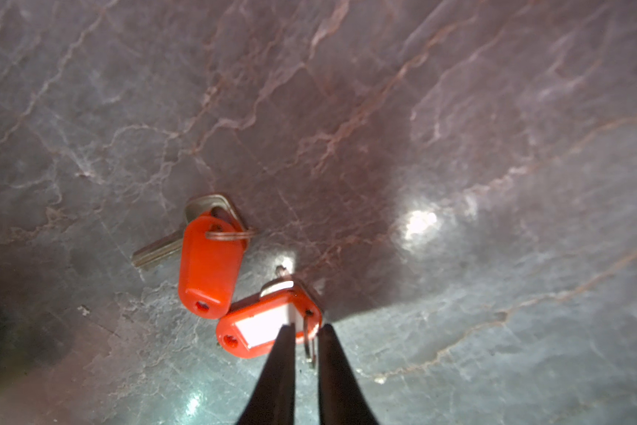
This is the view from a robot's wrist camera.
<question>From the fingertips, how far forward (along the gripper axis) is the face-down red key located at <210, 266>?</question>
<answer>approximately 9 mm</answer>
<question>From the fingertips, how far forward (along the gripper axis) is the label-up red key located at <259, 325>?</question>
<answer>approximately 8 mm</answer>
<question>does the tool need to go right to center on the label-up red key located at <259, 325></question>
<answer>no</answer>
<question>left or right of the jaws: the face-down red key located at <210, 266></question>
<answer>left</answer>
